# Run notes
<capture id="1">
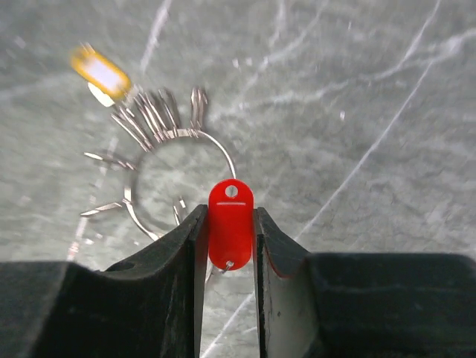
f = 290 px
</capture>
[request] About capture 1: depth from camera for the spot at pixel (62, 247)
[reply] approximately 21.6 cm
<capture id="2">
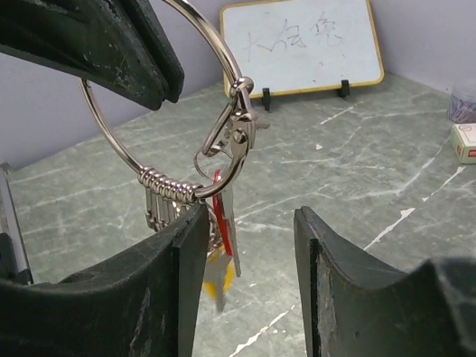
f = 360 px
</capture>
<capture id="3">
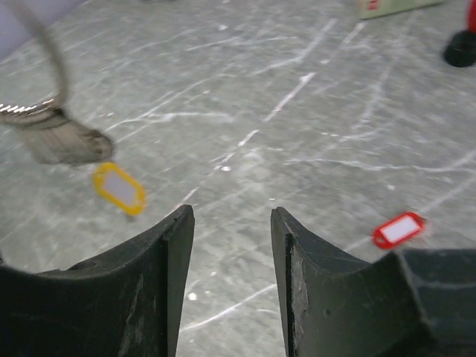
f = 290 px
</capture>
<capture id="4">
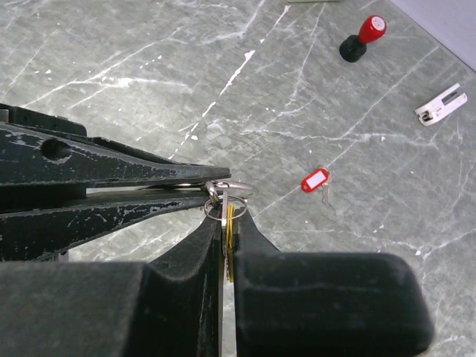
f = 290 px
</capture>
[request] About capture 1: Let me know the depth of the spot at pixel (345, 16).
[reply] approximately 23.5 cm
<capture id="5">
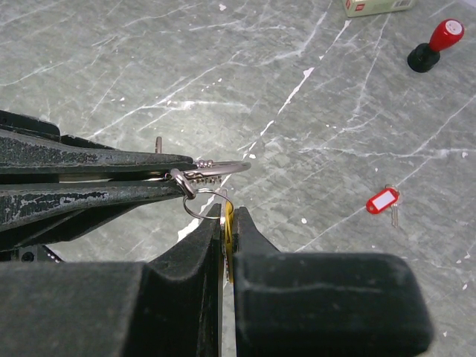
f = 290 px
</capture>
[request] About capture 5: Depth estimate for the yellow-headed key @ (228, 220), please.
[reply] approximately 11.8 cm
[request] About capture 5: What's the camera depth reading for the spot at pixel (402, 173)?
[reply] approximately 41.6 cm
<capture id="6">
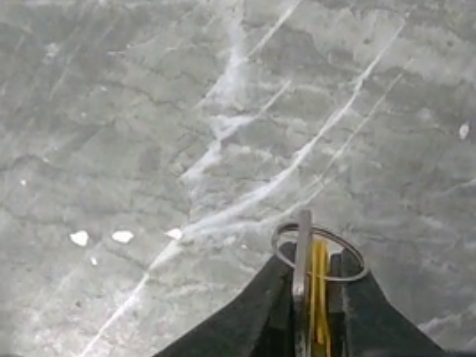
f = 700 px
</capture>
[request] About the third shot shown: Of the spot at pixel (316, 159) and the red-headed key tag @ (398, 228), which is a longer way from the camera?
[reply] the spot at pixel (316, 159)
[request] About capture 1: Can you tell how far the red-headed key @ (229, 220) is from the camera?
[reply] approximately 14.1 cm
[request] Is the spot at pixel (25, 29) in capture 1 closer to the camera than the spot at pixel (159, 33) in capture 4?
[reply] yep
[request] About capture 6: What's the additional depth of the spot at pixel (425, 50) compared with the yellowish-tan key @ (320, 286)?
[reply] approximately 3.9 cm
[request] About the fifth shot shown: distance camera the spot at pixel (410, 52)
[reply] approximately 47.1 cm
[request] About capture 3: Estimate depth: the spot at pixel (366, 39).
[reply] approximately 39.5 cm
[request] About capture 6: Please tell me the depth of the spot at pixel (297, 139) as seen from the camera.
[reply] approximately 16.7 cm
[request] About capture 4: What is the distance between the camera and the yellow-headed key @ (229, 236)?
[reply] approximately 10.3 cm
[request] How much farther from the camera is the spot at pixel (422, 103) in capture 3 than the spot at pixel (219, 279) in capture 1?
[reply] 11.9 cm
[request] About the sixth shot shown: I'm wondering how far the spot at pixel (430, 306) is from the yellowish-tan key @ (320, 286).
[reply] approximately 5.9 cm
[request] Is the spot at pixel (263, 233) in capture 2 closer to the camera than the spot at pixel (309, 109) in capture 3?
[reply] nope
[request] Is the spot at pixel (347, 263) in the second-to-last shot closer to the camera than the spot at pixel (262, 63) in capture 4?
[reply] yep
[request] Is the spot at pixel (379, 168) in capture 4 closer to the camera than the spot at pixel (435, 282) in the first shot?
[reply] nope
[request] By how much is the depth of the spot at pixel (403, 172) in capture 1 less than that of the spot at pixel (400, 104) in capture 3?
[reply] 11.5 cm
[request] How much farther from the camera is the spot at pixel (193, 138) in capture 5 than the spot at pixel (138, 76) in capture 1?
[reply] 18.2 cm
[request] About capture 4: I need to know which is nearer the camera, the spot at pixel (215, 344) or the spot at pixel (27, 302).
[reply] the spot at pixel (27, 302)
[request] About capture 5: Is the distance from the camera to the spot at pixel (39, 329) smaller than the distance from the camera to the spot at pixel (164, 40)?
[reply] yep
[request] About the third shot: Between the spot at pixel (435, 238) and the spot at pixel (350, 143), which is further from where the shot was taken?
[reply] the spot at pixel (350, 143)
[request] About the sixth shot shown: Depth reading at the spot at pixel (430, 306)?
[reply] approximately 16.6 cm
